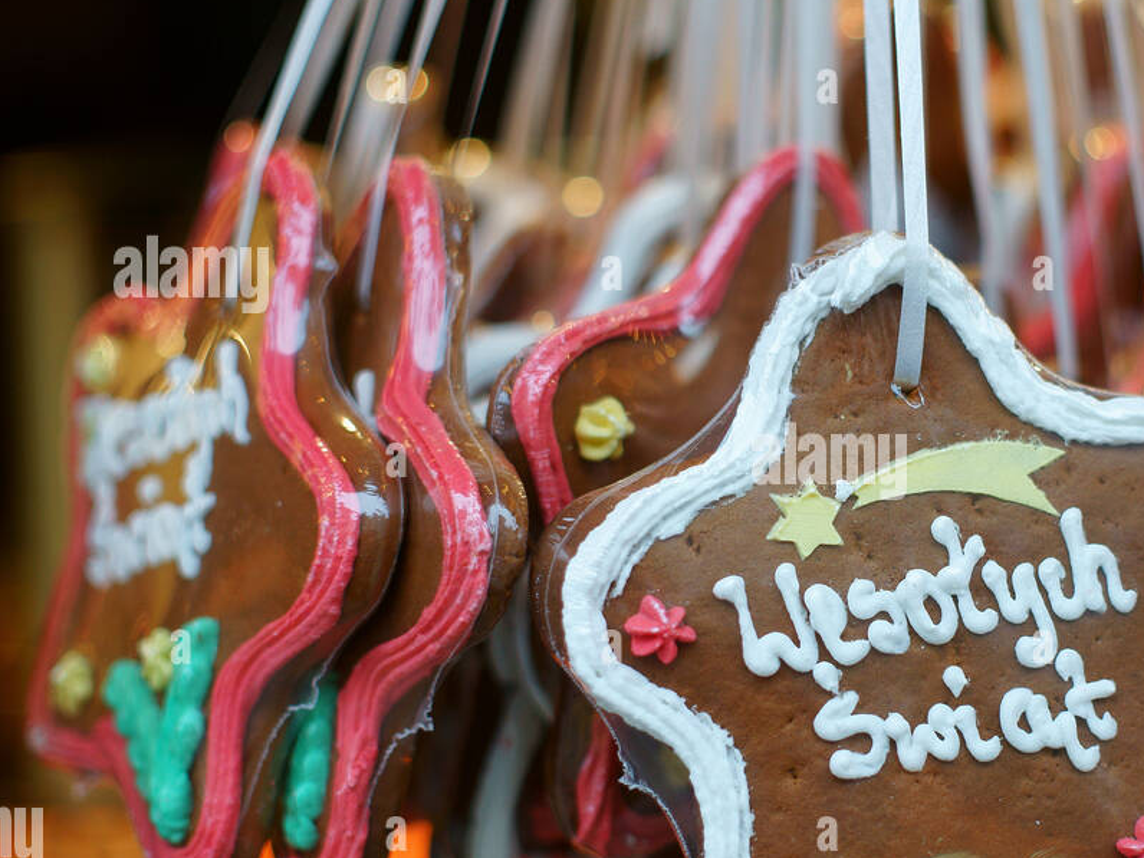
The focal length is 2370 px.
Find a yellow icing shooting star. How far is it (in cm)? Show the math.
Location: (914, 480)
Endpoints: (765, 536), (1059, 453)
Size in pixels = √((1059 − 765)² + (536 − 453)²) = 305 px
True size ≈ 5.4 cm
Depth = focal length × true size / size in pixels = 2370 × 5.4 / 305 = 42.0 cm
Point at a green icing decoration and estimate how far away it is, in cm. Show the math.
Location: (167, 726)
Endpoints: (157, 834), (177, 631)
Size in pixels = √((177 − 157)² + (834 − 631)²) = 204 px
True size ≈ 3.9 cm
Depth = focal length × true size / size in pixels = 2370 × 3.9 / 204 = 45.3 cm
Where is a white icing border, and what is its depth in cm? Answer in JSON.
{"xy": [719, 750], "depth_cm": 41.1}
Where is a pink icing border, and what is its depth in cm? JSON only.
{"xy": [456, 556], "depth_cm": 41.2}
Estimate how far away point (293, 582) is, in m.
0.429
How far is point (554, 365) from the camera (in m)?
0.443
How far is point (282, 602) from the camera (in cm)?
43.1
